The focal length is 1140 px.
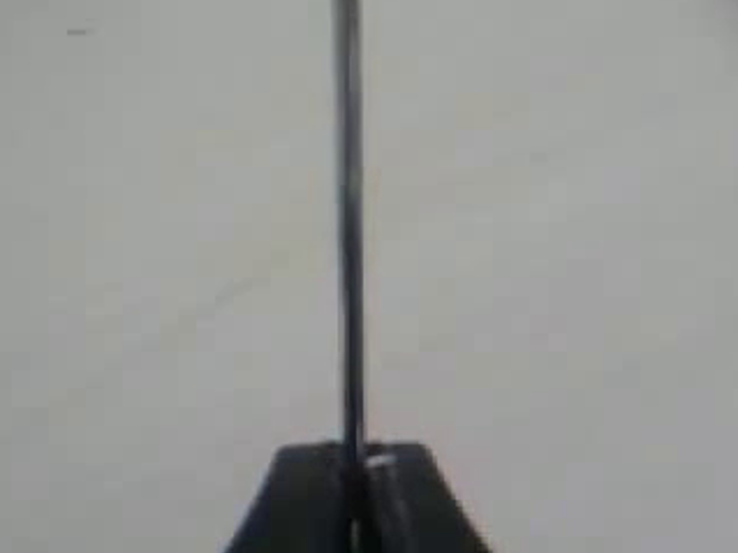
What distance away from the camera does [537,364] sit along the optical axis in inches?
7.45

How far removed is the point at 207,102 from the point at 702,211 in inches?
3.35

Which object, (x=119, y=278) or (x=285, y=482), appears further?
(x=119, y=278)

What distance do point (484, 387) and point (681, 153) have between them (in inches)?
1.97

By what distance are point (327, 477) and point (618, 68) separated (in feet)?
0.351

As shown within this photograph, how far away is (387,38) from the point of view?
7.59 inches

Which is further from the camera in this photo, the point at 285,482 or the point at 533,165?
the point at 533,165

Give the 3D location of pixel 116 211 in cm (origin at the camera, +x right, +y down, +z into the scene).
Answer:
(-4.4, -1.1, 19.8)

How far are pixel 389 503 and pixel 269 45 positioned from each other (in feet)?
0.370

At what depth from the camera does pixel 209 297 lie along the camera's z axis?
19.6cm

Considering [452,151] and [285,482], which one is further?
[452,151]

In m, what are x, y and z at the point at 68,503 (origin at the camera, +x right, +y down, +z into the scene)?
(-0.052, 0.039, 0.199)

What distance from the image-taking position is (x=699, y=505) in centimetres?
18.6

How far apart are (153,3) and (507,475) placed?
101 millimetres

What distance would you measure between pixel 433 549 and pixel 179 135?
119mm

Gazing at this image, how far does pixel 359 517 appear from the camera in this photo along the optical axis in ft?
0.344

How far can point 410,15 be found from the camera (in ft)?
0.631

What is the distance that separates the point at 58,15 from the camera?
20.0 cm

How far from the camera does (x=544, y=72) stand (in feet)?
0.622

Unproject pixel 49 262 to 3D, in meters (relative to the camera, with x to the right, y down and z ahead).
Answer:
(-0.056, -0.002, 0.200)

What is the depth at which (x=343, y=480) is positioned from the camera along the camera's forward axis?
0.107 metres
